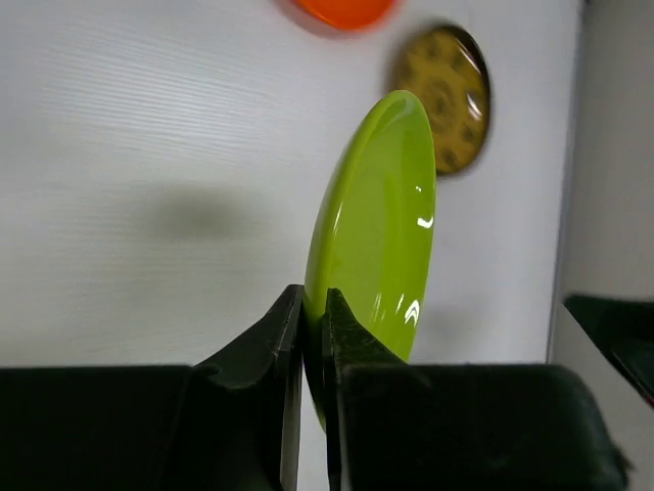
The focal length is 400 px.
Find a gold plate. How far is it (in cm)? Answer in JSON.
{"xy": [441, 67], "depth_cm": 40.6}
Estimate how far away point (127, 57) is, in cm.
24.4
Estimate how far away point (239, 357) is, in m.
0.082
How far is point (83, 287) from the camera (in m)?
0.243
